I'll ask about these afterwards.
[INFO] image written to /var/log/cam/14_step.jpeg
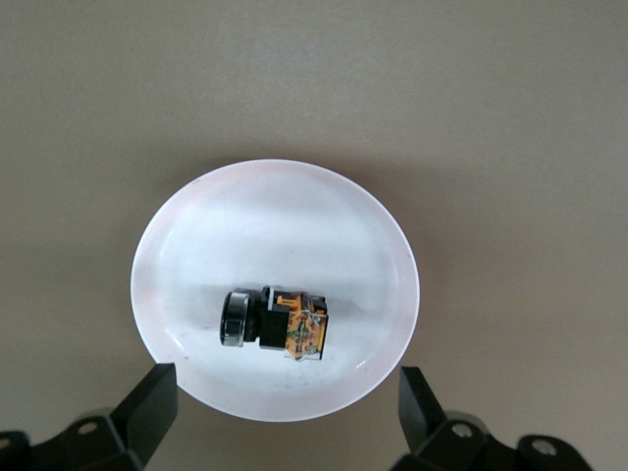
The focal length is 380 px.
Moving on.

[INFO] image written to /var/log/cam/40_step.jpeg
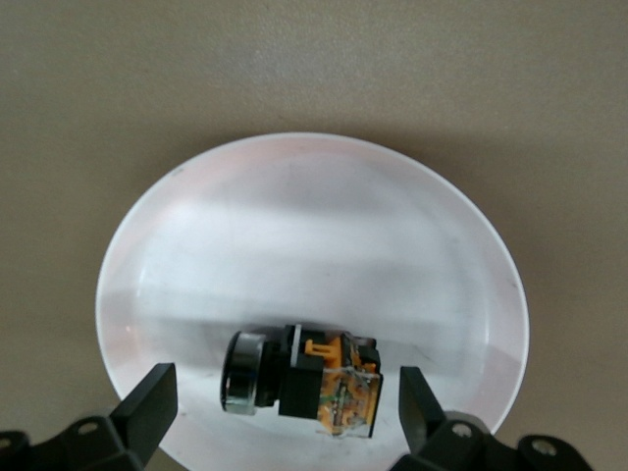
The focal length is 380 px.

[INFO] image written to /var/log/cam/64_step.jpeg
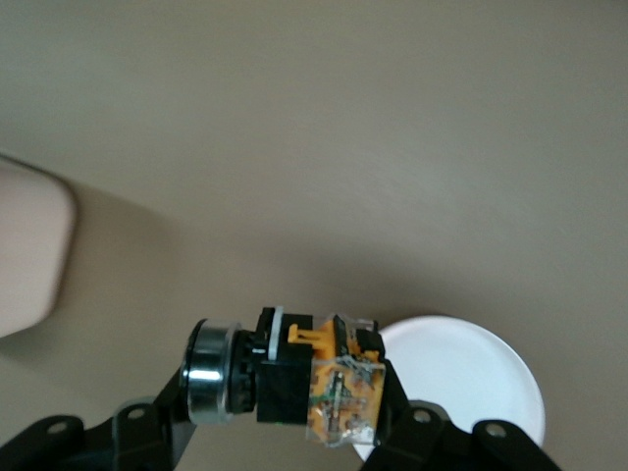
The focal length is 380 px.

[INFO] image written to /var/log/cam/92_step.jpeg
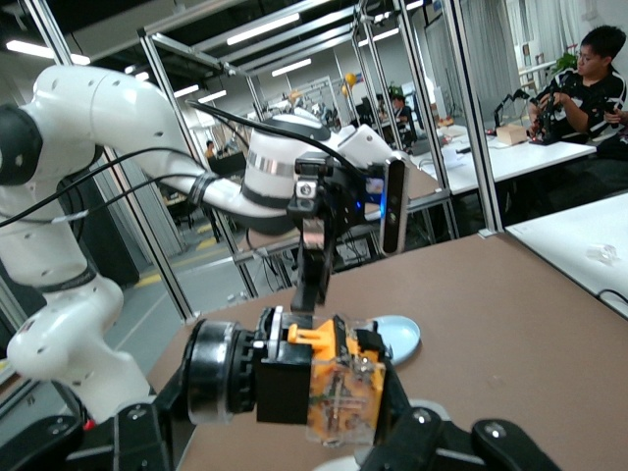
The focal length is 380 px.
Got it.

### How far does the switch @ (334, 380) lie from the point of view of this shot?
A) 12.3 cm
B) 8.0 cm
A

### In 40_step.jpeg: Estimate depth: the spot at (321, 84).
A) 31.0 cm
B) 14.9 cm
B

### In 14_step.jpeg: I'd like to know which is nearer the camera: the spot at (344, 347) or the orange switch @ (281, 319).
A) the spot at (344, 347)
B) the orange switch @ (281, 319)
B

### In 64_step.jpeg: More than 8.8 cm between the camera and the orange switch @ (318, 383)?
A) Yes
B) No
A

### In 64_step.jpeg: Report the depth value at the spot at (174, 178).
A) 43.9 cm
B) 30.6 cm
A

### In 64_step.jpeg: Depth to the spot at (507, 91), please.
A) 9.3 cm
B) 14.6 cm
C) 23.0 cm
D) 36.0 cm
D

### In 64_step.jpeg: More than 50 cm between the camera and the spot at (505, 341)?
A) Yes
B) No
B

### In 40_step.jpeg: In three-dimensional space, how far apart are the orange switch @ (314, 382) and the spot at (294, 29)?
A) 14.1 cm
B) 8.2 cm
A

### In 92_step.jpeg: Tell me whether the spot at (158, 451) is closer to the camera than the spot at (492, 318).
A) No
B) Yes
B

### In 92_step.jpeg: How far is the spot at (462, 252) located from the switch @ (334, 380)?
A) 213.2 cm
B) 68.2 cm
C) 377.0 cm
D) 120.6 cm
D

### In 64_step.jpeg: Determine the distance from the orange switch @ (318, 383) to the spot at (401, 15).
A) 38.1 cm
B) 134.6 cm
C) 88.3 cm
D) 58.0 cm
A

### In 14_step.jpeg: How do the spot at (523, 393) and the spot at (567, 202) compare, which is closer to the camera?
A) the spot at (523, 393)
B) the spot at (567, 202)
B

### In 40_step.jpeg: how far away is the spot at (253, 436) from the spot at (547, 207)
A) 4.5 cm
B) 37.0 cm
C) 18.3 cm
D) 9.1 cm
C

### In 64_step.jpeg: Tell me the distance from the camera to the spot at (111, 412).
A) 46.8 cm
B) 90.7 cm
A

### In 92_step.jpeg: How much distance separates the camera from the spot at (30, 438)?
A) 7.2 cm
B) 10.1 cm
B

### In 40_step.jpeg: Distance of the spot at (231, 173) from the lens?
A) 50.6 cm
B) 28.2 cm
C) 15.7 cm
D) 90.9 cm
C

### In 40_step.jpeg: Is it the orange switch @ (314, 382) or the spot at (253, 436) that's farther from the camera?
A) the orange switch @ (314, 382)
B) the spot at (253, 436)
B

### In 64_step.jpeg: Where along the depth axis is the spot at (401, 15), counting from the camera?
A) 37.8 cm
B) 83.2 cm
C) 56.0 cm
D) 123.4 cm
A

